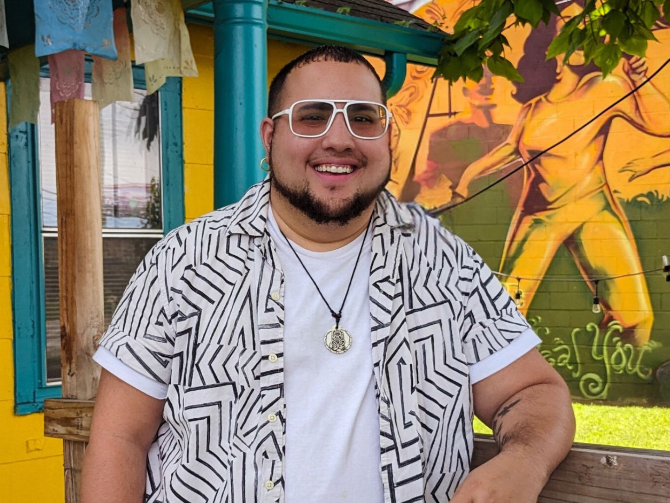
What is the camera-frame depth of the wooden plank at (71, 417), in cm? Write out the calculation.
Edge pixels: (43, 420), (91, 420)
Physical size parallel to the image plane ≈ 13.6 cm
Size in pixels = 91 − 43 = 48 px
Focal length ≈ 900 px
Depth = focal length × physical size / size in pixels = 900 × 13.6 / 48 = 255.0 cm
